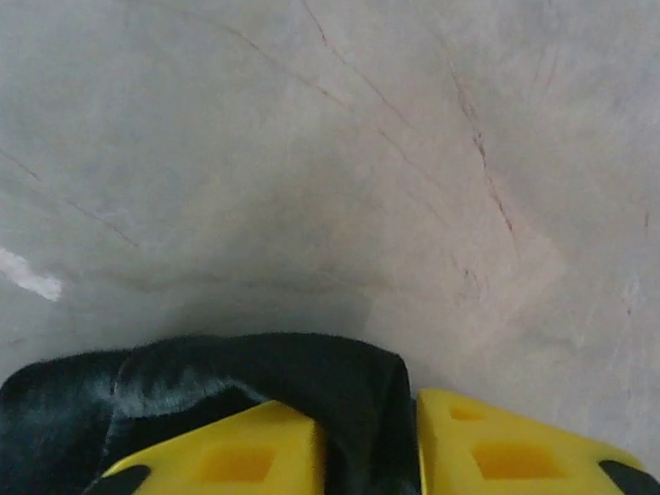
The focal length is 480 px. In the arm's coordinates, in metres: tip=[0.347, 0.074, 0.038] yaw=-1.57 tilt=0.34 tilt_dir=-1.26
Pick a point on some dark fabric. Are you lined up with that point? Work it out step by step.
Dark fabric: at (68, 415)
Spot straight below the gripper: (372, 414)
Gap right in the image ~ -0.054 m
Gap up in the image ~ 0.005 m
Image right, in the arm's axes = (cos(yaw), sin(yaw)) = (cos(-1.57), sin(-1.57)) = (0.001, -1.000)
Image up, in the arm's axes = (-sin(yaw), cos(yaw)) = (1.000, 0.001)
Move = gap right * image right + gap up * image up = -0.054 * (0.001, -1.000) + 0.005 * (1.000, 0.001) = (0.005, 0.054) m
Target = tip + move = (0.347, 0.074) + (0.005, 0.054) = (0.352, 0.128) m
Distance to move = sqrt(0.005**2 + 0.054**2) = 0.054 m
Lined up (within 0.02 m)? 0.054 >= 0.02, so no
